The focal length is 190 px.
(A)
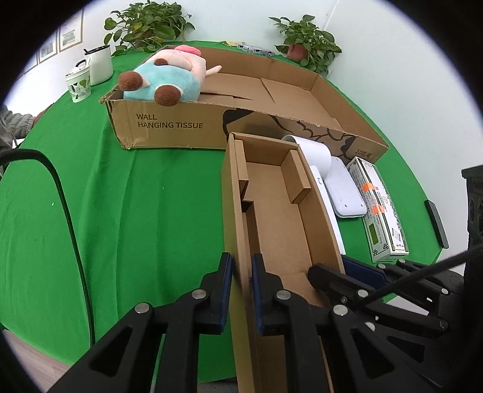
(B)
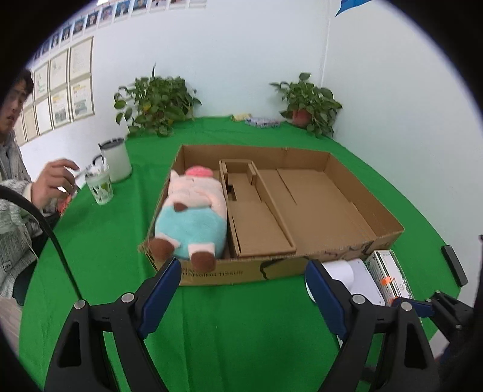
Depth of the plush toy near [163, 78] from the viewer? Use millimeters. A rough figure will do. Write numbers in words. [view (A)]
one hundred forty-seven millimetres
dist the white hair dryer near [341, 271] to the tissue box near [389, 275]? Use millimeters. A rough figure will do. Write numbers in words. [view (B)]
one hundred twenty-three millimetres
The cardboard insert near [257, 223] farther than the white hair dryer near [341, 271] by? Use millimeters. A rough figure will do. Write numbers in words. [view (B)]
sixty millimetres
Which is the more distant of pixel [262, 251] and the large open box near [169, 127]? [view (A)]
the large open box near [169, 127]
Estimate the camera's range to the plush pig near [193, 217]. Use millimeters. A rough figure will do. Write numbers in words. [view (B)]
two hundred seventeen millimetres
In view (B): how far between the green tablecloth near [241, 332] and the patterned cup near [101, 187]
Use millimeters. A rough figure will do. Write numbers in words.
four hundred ten millimetres
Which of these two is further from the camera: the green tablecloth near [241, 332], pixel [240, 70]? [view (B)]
pixel [240, 70]
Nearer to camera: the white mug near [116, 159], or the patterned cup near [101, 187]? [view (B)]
the patterned cup
